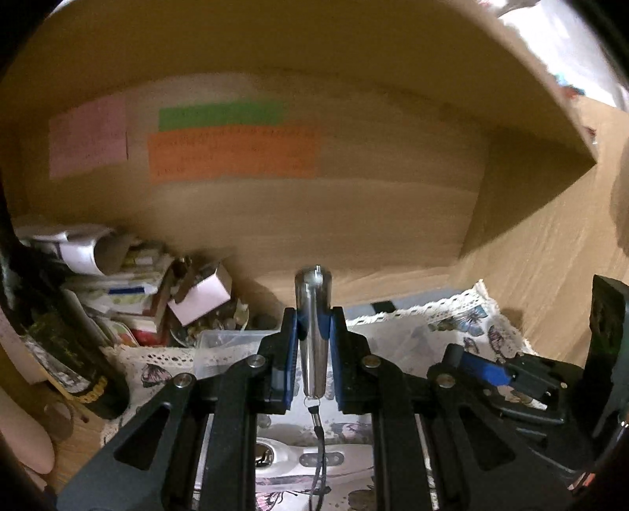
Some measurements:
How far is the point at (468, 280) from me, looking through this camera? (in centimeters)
40.7 centimeters
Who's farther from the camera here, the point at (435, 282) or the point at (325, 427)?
the point at (435, 282)
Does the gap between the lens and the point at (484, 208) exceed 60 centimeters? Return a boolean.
false
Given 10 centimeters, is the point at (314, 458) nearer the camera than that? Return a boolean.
false
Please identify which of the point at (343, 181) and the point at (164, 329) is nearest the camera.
the point at (164, 329)
